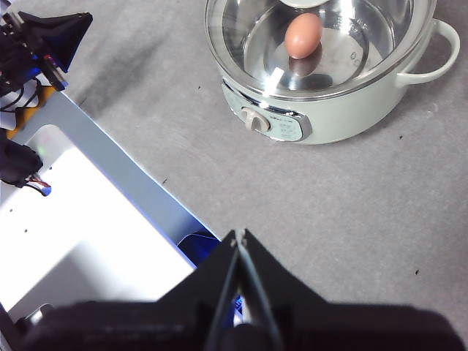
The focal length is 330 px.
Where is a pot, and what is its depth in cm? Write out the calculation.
Pixel: (344, 102)
Edge pixels: (220, 72), (445, 72)
Size in the image = 445 − 220 = 225 px
True size ≈ 22.4 cm
Depth = focal length × true size / size in the image = 330 × 22.4 / 225 = 32.9 cm
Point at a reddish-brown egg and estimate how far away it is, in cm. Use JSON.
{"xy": [303, 35], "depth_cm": 40.7}
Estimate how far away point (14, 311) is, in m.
0.47
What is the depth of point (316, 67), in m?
0.45
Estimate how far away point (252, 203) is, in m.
0.45
